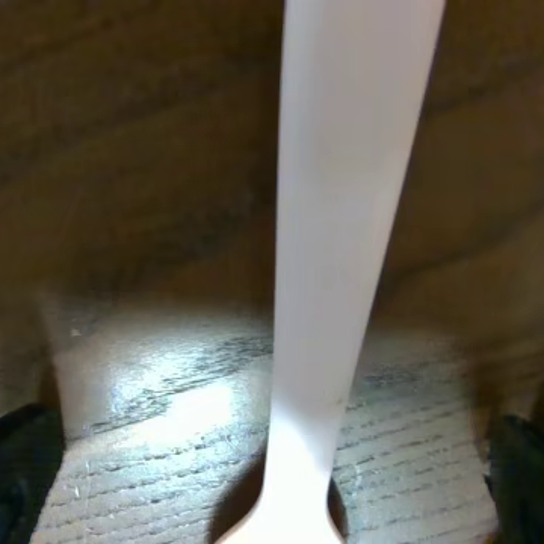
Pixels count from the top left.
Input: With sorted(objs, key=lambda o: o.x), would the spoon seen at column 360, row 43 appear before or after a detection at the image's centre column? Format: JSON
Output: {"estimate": "after"}
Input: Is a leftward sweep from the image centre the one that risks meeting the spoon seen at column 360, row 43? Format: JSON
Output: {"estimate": "no"}
